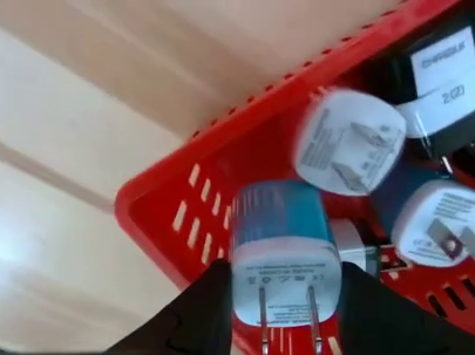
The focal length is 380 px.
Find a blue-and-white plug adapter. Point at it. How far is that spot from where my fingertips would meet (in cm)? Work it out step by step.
Where the fingertips would meet: pixel (286, 278), depth ≈ 10.9 cm
Blue-and-white plug adapter: pixel (286, 259), depth ≈ 9.4 cm
Ahead = object depth - fingertip depth = 9.4 - 10.9 = -1.5 cm
Right of the fingertips ≈ -0.1 cm
Down from the fingertips ≈ -0.7 cm
Total distance = sqrt(ahead^2 + right^2 + down^2) = sqrt((-1.5)^2 + (-0.1)^2 + (-0.7)^2) = 1.7 cm
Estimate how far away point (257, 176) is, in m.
0.151
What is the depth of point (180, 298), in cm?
8.1
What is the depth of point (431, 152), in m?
0.119
